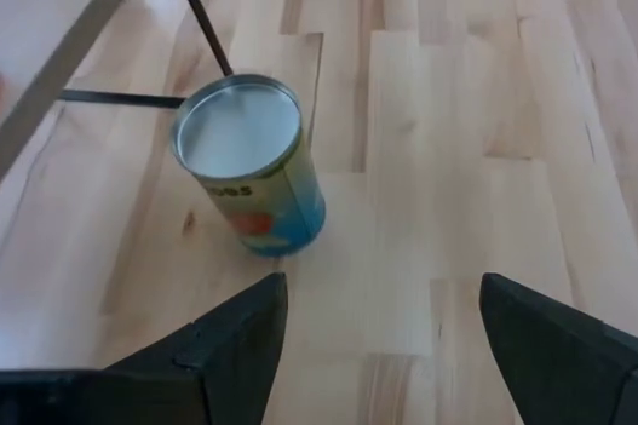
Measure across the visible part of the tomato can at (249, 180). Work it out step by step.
Actual span ≈ 11.2 cm
Edge pixels: (223, 77), (269, 255)
Span in pixels = sqrt((269 - 223)^2 + (255 - 77)^2) = 184 px
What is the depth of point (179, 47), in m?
0.371
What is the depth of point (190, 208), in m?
0.291
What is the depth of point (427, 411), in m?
0.220
